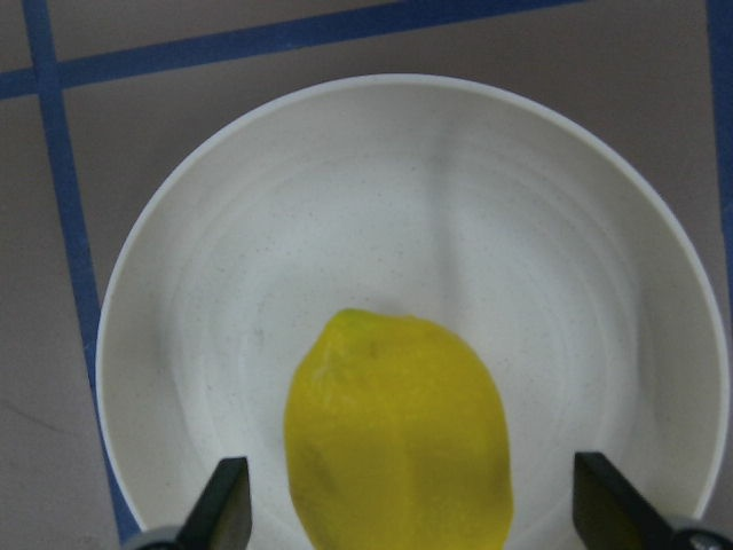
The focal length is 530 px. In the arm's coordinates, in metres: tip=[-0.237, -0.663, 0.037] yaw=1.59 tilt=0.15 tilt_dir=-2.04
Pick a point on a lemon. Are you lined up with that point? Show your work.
Lemon: at (397, 440)
Spot straight below the gripper: (408, 466)
Offset right in the picture: about -0.001 m
Offset up in the picture: about 0.016 m
Picture right, in the arm's axes = (cos(yaw), sin(yaw)) = (cos(1.59), sin(1.59)) = (-0.019, 1.000)
Picture up, in the arm's axes = (-sin(yaw), cos(yaw)) = (-1.000, -0.019)
Move = offset right * picture right + offset up * picture up = -0.001 * (-0.019, 1.000) + 0.016 * (-1.000, -0.019) = (-0.016, -0.001) m
Target = tip + move = (-0.237, -0.663) + (-0.016, -0.001) = (-0.253, -0.664) m
Length of the move = sqrt((-0.016)^2 + (-0.001)^2) = 0.016 m
Lined up (within 0.02 m)? 0.016 < 0.02, so yes
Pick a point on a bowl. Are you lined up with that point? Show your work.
Bowl: at (441, 199)
Spot straight below the gripper: (408, 466)
Offset right in the picture: about 0.012 m
Offset up in the picture: about 0.082 m
Picture right, in the arm's axes = (cos(yaw), sin(yaw)) = (cos(1.59), sin(1.59)) = (-0.019, 1.000)
Picture up, in the arm's axes = (-sin(yaw), cos(yaw)) = (-1.000, -0.019)
Move = offset right * picture right + offset up * picture up = 0.012 * (-0.019, 1.000) + 0.082 * (-1.000, -0.019) = (-0.082, 0.010) m
Target = tip + move = (-0.237, -0.663) + (-0.082, 0.010) = (-0.319, -0.653) m
Length of the move = sqrt((-0.082)^2 + 0.010^2) = 0.083 m
Lined up (within 0.02 m)? 0.083 >= 0.02, so no
